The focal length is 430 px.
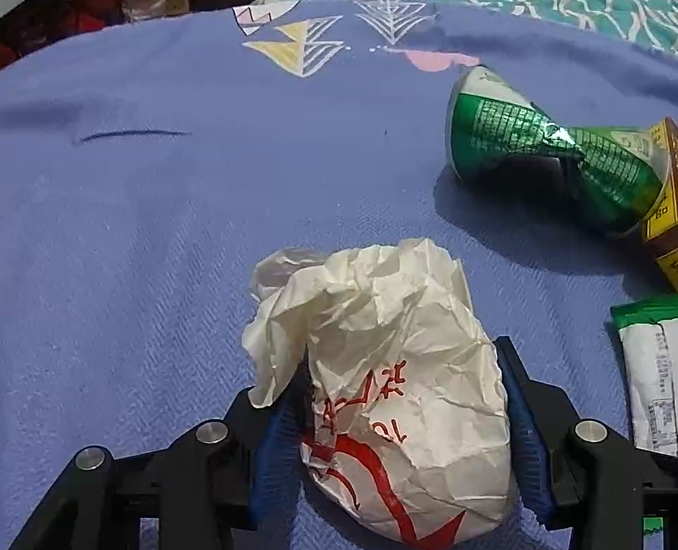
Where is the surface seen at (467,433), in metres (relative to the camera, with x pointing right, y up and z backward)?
(0.028, -0.036, -0.089)

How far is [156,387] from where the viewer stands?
0.136 meters

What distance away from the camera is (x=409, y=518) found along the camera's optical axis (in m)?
0.089

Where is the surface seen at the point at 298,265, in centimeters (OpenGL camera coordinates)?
(-1.1, 0.2, -11.0)

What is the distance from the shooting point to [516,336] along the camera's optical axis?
0.494ft

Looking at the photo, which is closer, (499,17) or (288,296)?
(288,296)

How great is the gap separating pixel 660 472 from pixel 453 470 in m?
0.045

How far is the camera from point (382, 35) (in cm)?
34.2

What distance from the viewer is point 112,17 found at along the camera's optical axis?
4.535 feet

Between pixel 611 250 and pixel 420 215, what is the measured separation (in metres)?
0.098

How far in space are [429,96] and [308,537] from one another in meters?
0.262

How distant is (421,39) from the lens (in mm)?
337

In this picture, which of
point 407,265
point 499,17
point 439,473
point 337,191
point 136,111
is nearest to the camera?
point 439,473

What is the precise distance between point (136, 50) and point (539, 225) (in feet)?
1.228

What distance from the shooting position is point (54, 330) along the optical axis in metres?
0.145

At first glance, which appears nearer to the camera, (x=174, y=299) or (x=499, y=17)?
(x=174, y=299)

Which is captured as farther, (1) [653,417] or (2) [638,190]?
(2) [638,190]

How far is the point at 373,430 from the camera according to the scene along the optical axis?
0.306 feet

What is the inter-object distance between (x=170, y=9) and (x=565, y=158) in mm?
1925

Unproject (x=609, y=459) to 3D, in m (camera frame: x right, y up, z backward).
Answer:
(0.049, -0.036, -0.063)

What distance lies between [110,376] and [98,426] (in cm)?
1.9

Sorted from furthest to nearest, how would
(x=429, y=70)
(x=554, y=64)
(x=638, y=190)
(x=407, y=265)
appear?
(x=554, y=64), (x=429, y=70), (x=638, y=190), (x=407, y=265)

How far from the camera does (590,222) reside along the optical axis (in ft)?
0.537
